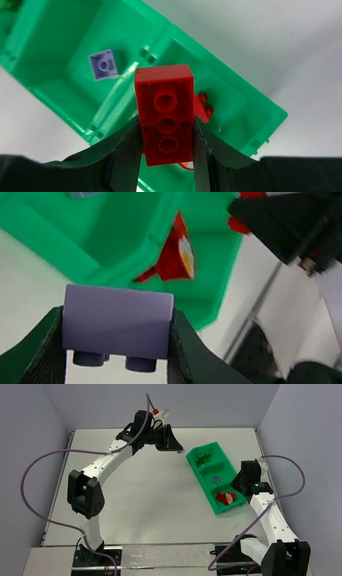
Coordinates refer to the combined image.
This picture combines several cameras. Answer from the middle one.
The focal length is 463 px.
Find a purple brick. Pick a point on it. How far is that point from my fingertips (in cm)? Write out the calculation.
Where the fingertips would meet: at (117, 316), depth ≈ 14.9 cm
Purple brick: at (119, 317), depth ≈ 13.5 cm
Ahead = object depth - fingertip depth = 13.5 - 14.9 = -1.4 cm
Right of the fingertips ≈ 0.1 cm
Down from the fingertips ≈ -0.1 cm
Distance = sqrt(ahead^2 + right^2 + down^2) = sqrt((-1.4)^2 + 0.1^2 + (-0.1)^2) = 1.4 cm
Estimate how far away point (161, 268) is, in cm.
47.5
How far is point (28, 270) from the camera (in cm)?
40.4
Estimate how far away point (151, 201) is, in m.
0.421
